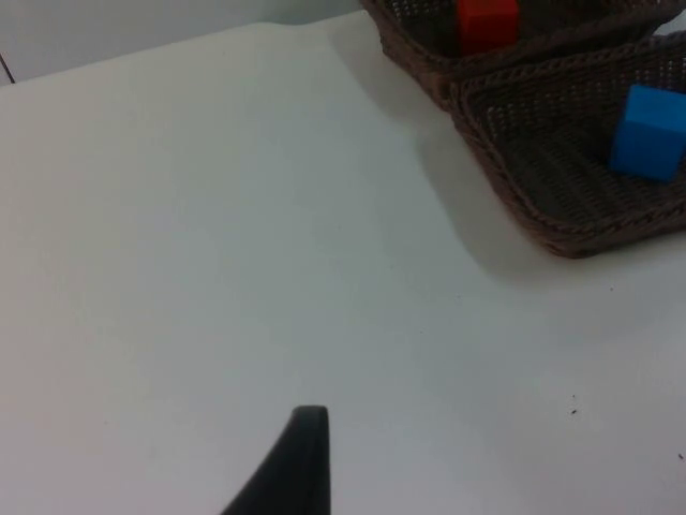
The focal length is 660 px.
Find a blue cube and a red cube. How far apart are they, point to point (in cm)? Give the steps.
Blue cube: pixel (649, 145), depth ≈ 51.4 cm
Red cube: pixel (489, 21), depth ≈ 60.9 cm
Offset in the image plane ≈ 16.7 cm
Depth offset = 60.9 - 51.4 = 9.5 cm
Distance = sqrt(offset in the image plane^2 + depth offset^2) = sqrt(16.7^2 + 9.5^2) = 19.2 cm
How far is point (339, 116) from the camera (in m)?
0.64
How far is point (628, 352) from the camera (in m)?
0.45
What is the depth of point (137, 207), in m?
0.57
